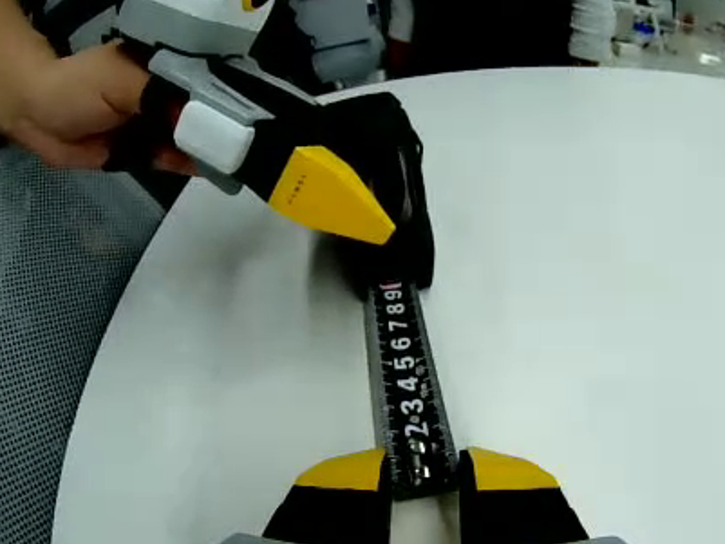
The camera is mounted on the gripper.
In camera coordinates, the black blade at (x=400, y=378) has a depth of 14 centimeters.
The black blade at (x=400, y=378) and the case at (x=400, y=187) sit about 9 centimeters from each other.
From where the picture was taken, the surface at (x=449, y=131) is about 35 centimeters away.
